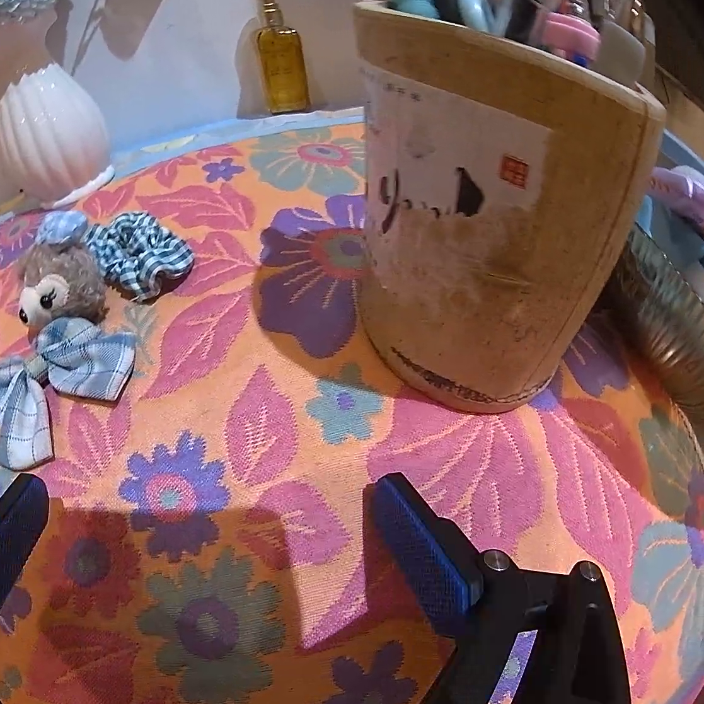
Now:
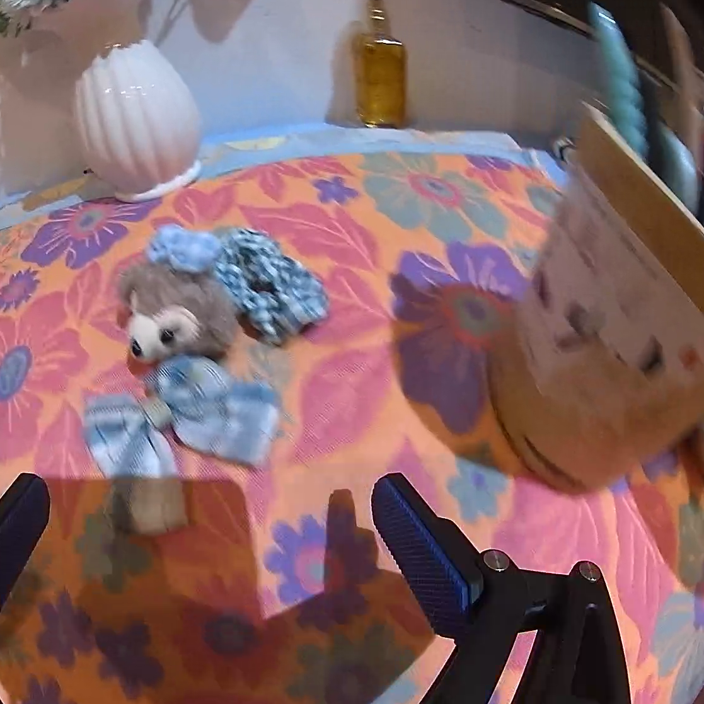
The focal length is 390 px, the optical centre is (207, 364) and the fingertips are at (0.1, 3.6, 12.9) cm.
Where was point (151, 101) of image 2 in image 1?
[58, 118]
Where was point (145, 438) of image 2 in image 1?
[23, 386]
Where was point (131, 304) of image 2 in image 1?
[24, 282]
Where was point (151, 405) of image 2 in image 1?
[30, 359]
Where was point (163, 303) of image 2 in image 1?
[42, 274]
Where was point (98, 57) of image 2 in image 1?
[10, 85]
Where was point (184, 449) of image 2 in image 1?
[58, 394]
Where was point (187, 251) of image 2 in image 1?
[56, 226]
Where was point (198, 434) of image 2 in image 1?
[66, 379]
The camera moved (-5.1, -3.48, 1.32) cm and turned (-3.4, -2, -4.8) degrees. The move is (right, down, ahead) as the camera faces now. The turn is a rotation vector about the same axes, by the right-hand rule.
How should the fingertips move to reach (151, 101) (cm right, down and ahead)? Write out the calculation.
Same point in image 1: (58, 118)
Lens distortion: too large to triangulate
Depth by eye ≈ 21.2 cm
Right of the camera ≈ -3.7 cm
Down from the camera ≈ -17.3 cm
Offset = (right, down, depth) - fingertips = (-3.7, -17.3, 21.2) - (0.1, 3.6, 12.9) = (-3.8, -20.9, 8.3) cm
If I closed now, would that point be between the fingertips? no
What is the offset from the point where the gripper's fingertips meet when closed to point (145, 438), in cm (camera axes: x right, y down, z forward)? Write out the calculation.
Same point in image 1: (23, 386)
Lens distortion: too large to triangulate
Depth by eye ≈ 14.6 cm
Right of the camera ≈ -2.4 cm
Down from the camera ≈ 2.9 cm
Offset = (right, down, depth) - fingertips = (-2.4, 2.9, 14.6) - (0.1, 3.6, 12.9) = (-2.5, -0.7, 1.7) cm
If I closed now, would that point be between the fingertips? no
